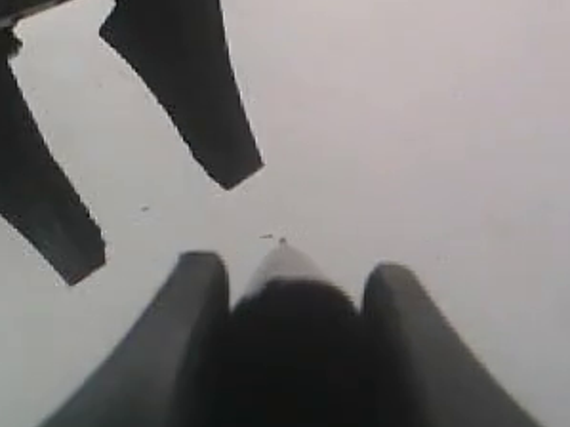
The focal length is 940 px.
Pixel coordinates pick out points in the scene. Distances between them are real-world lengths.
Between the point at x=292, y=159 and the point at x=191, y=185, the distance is 79 mm.
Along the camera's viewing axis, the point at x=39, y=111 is 595 mm out.
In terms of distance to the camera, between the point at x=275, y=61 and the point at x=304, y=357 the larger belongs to the point at x=275, y=61.
